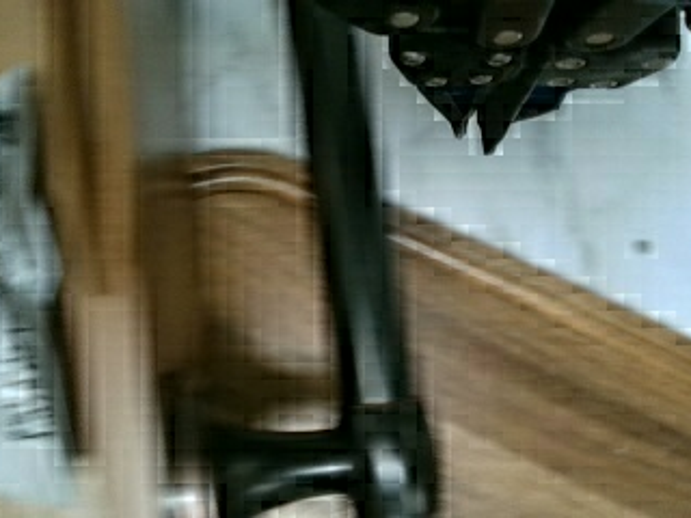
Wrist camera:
**Is the point at (223,473) less than 300 mm from the camera? Write 1 for yes and 0 for no.**
1

**Tell me which of the point at (294,467) and the point at (400,173) sits nearer to the lens.**
The point at (294,467), I think.

**Give me the depth of the point at (245,482). Answer in mm.**
It's roughly 160 mm from the lens.

**I'd like to know which is nearer the camera: the point at (171,493) or the point at (629,216).**
The point at (171,493) is the nearer one.

**If I'm looking through this camera, how far away is the point at (173,409)? Answer in mm.**
Approximately 164 mm.

